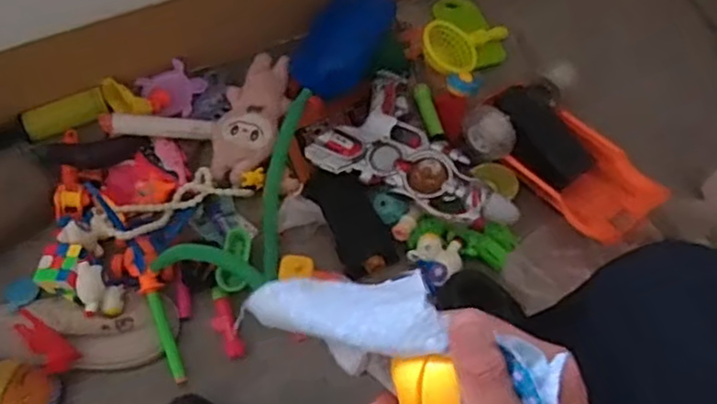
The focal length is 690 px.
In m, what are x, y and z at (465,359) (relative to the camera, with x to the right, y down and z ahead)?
(0.049, 0.073, 0.327)

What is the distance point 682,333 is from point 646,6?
0.754m

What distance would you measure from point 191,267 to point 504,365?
627mm

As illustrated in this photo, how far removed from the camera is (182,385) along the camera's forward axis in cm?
82.8

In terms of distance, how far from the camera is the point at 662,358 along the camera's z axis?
0.474 m

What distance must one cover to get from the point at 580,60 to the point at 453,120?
290mm

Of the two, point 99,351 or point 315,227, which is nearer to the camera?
point 99,351

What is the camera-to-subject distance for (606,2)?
3.581 ft

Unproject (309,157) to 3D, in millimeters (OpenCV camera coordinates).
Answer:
(-67, -60, 932)

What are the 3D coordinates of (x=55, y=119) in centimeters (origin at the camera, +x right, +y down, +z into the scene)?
(-42.6, -11.7, 93.6)

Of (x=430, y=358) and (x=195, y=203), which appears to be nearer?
(x=430, y=358)

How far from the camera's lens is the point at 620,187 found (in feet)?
3.030

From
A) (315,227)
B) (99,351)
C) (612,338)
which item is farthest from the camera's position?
(315,227)

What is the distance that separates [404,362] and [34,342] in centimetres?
63.3

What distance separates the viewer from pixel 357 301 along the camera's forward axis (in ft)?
1.201

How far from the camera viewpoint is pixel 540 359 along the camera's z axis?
330mm

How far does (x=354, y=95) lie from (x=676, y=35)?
48.4 cm

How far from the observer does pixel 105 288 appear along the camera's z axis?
0.855 meters

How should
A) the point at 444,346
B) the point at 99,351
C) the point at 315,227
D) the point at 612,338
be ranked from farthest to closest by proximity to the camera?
the point at 315,227
the point at 99,351
the point at 612,338
the point at 444,346

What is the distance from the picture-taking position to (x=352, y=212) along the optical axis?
918mm

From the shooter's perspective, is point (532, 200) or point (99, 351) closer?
point (99, 351)

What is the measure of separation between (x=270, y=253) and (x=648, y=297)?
0.522 m

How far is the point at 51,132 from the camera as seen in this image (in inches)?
36.79
